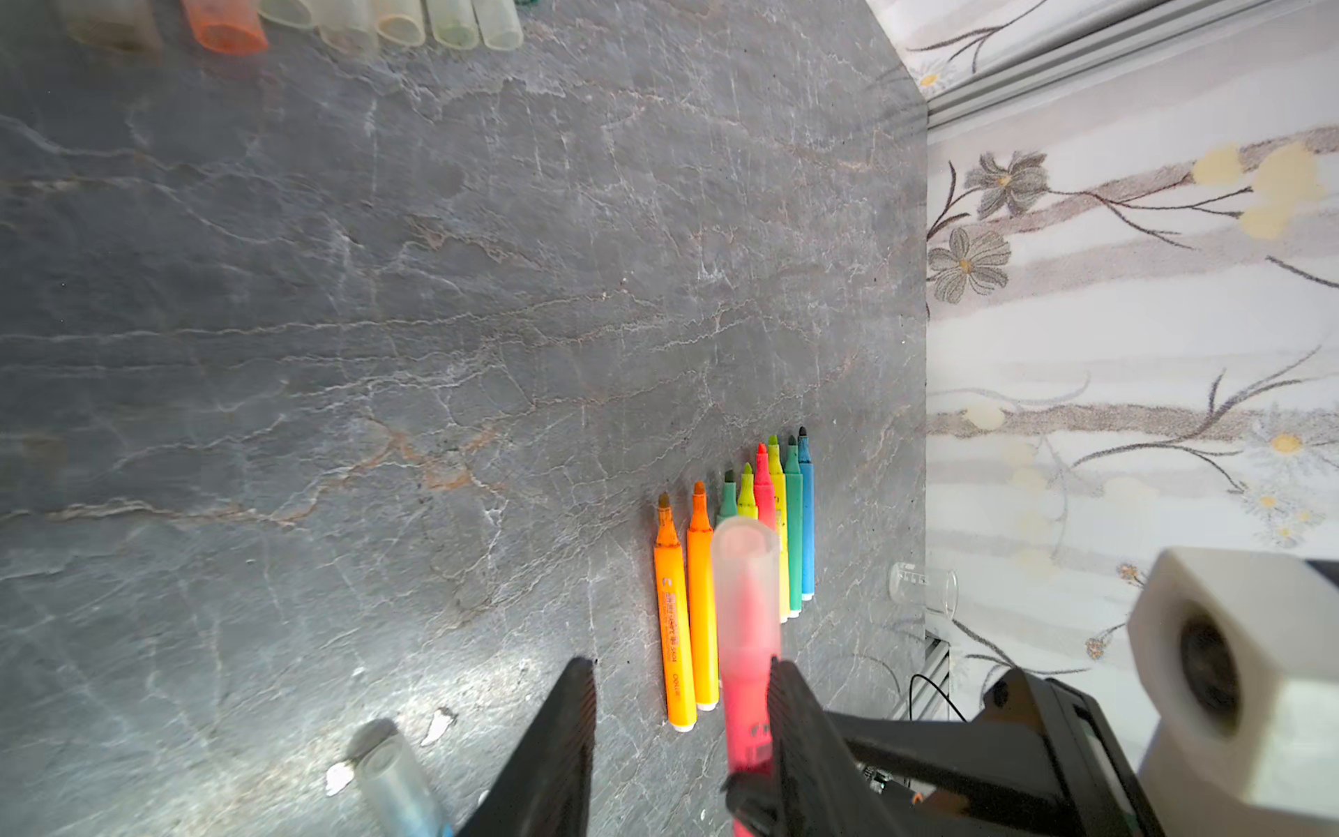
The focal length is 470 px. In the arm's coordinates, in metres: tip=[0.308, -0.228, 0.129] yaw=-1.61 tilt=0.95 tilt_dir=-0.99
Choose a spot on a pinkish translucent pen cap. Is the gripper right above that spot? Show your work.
Pinkish translucent pen cap: at (746, 547)
Going straight down, the gripper lands at: (437, 570)
Offset right in the picture ≈ 0.018 m
Offset up in the picture ≈ 0.023 m
Picture right, in the arm's axes = (cos(yaw), sin(yaw)) = (cos(-1.61), sin(-1.61)) = (-0.039, -0.999)
Picture up, in the arm's axes = (-sin(yaw), cos(yaw)) = (0.999, -0.039)
Move = offset right × picture right + offset up × picture up = 0.018 × (-0.039, -0.999) + 0.023 × (0.999, -0.039) = (0.022, -0.019) m
New position = tip + move = (0.308, -0.228) + (0.022, -0.019) = (0.330, -0.247) m
Distance to move = √(0.022² + (-0.019)²) = 0.029 m
Lined up (within 0.02 m)? 0.029 ≥ 0.02, so no
